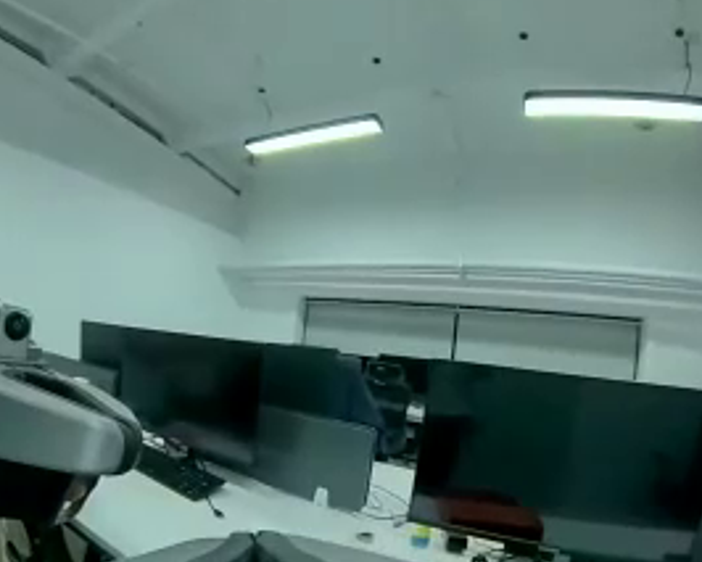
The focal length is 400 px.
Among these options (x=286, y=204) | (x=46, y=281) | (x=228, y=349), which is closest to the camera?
(x=228, y=349)

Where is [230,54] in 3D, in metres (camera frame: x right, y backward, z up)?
(-0.902, -3.025, 1.903)

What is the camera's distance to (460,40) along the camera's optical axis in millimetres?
2827

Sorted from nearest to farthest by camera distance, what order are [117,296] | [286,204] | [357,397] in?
1. [357,397]
2. [117,296]
3. [286,204]

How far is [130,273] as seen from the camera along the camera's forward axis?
3464 millimetres

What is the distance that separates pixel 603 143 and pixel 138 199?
4.437 meters

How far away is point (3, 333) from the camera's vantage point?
0.561ft

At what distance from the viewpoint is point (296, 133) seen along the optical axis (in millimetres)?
3129

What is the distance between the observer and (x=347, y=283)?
14.306 feet

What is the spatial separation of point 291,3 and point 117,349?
2.566 meters

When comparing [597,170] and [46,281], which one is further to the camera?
[597,170]

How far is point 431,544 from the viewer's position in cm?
85.0

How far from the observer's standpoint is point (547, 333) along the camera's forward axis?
391.7 centimetres

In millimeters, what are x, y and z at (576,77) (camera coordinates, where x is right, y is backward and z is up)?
(1721, -2822, 1520)

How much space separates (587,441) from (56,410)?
2.965ft

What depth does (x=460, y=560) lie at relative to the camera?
2.591 ft

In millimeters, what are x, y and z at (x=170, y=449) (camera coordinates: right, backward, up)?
(-614, -1202, -587)

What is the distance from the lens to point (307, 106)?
11.803 feet

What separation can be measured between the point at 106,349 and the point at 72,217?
1939 mm

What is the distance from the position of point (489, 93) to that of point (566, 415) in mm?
3229

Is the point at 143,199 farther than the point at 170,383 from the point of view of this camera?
Yes

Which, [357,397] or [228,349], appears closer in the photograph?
[228,349]

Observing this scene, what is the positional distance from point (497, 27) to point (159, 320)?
12.686 ft
